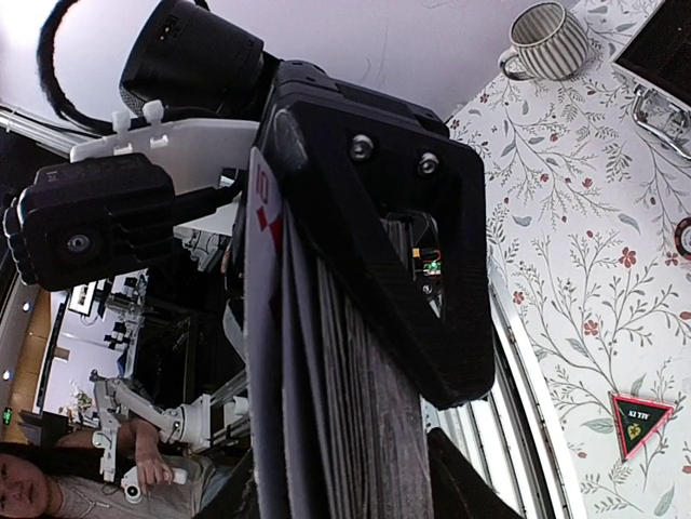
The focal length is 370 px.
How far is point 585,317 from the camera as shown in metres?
0.30

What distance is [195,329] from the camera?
136.26 inches

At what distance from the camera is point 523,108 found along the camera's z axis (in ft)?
1.43

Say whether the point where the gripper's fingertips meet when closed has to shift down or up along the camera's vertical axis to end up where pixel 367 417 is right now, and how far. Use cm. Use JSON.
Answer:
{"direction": "up", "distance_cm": 2.3}

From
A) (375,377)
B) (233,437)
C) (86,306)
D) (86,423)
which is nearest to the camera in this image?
(375,377)

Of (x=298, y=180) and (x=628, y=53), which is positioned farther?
(x=628, y=53)

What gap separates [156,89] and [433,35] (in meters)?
0.49

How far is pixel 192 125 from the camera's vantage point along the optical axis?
110 millimetres

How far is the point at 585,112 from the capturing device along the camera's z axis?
0.35 metres

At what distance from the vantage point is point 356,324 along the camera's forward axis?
0.244 feet

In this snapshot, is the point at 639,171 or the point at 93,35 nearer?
the point at 639,171

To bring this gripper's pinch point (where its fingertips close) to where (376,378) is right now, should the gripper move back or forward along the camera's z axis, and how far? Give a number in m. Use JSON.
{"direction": "back", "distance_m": 0.025}

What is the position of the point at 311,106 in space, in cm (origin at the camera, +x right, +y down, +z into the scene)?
(-0.9, -3.7, 8.6)

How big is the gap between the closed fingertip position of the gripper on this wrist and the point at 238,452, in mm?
896

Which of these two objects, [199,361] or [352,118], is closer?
[352,118]

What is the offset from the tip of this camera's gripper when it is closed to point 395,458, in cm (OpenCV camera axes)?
(0.7, -1.6, -3.4)

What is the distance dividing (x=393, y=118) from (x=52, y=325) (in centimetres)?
401.6

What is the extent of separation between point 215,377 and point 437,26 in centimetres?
333.3

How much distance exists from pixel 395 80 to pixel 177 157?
1.709 ft

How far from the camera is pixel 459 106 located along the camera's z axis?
576 mm

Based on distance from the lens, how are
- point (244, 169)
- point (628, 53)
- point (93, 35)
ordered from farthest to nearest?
point (93, 35) → point (628, 53) → point (244, 169)

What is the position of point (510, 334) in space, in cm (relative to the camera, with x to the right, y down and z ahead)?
(17.5, 8.3, 36.5)

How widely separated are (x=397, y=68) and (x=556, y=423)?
21.06 inches

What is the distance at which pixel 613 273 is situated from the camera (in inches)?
11.45

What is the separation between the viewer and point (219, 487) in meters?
0.75

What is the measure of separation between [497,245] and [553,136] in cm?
15.5

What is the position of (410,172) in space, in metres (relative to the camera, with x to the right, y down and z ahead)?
(0.018, -0.024, 0.100)
